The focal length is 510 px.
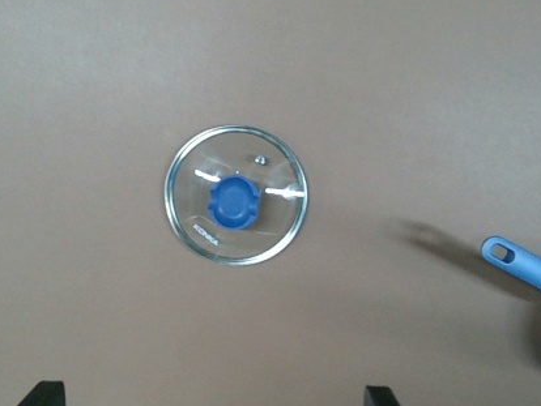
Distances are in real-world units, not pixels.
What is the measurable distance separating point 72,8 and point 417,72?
411mm

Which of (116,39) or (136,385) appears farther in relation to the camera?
(136,385)

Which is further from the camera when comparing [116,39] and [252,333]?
[252,333]

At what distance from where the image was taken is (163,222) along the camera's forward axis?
0.62 meters

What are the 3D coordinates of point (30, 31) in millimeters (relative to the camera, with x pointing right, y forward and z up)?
(-282, 588, 201)

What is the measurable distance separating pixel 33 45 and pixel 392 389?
62.3 cm

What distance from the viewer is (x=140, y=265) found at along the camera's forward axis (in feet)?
2.07

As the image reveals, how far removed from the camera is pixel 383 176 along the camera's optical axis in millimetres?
627

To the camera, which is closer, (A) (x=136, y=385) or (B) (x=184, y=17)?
(B) (x=184, y=17)

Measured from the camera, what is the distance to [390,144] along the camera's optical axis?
0.62 m

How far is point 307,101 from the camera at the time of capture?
61.1cm

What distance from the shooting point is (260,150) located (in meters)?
0.62

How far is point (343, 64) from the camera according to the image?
0.61 metres

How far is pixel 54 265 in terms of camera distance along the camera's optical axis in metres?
0.63

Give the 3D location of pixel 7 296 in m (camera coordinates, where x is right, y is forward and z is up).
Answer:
(-0.340, 0.631, -0.121)

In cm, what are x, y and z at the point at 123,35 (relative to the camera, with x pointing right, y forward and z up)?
(-17.3, 59.3, 19.6)

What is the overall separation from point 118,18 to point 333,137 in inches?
11.40

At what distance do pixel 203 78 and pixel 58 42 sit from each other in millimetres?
176

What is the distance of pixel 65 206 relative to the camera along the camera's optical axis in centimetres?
61.8

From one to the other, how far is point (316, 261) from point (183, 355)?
213 millimetres

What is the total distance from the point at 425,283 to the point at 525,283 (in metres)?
0.13
